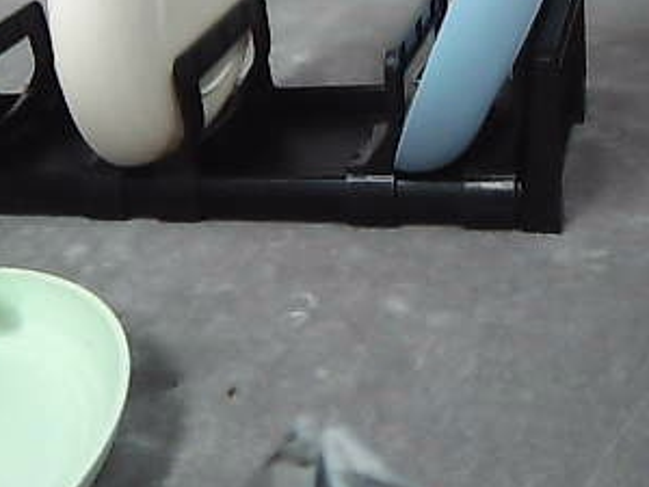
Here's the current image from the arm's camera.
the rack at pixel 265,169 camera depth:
480 millimetres
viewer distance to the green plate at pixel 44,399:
358 millimetres
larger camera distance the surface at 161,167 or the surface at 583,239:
the surface at 161,167
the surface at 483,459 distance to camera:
302 millimetres
